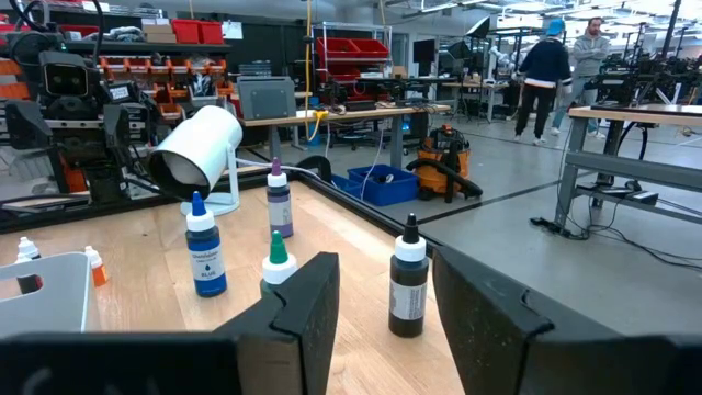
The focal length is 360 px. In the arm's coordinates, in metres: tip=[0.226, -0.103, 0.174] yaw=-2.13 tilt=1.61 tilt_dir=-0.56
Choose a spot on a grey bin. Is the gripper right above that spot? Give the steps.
Grey bin: pixel (57, 308)
Going straight down, the gripper lands: below the picture
Error right in the picture ≈ -0.289 m
Error up in the picture ≈ 0.180 m
Picture right, in the arm's axes = (cos(yaw), sin(yaw)) = (cos(-2.13), sin(-2.13)) = (-0.531, -0.848)
Picture up, in the arm's axes = (-sin(yaw), cos(yaw)) = (0.848, -0.531)
Move = error right × picture right + error up × picture up = -0.289 × (-0.531, -0.848) + 0.180 × (0.848, -0.531) = (0.306, 0.149) m
New position = tip + move = (0.226, -0.103) + (0.306, 0.149) = (0.532, 0.046) m
Length of the move = √(0.306² + 0.149²) = 0.340 m
Lined up (within 0.02 m)? 0.340 ≥ 0.02, so no
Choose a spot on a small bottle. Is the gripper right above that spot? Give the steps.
Small bottle: pixel (279, 190)
Going straight down, the gripper lands: below the picture
Error right in the picture ≈ -0.118 m
Error up in the picture ≈ 0.384 m
Picture right, in the arm's axes = (cos(yaw), sin(yaw)) = (cos(-2.13), sin(-2.13)) = (-0.531, -0.848)
Picture up, in the arm's axes = (-sin(yaw), cos(yaw)) = (0.848, -0.531)
Move = error right × picture right + error up × picture up = -0.118 × (-0.531, -0.848) + 0.384 × (0.848, -0.531) = (0.388, -0.104) m
New position = tip + move = (0.226, -0.103) + (0.388, -0.104) = (0.614, -0.207) m
Length of the move = √(0.388² + (-0.104)²) = 0.402 m
Lined up (within 0.02 m)? 0.402 ≥ 0.02, so no
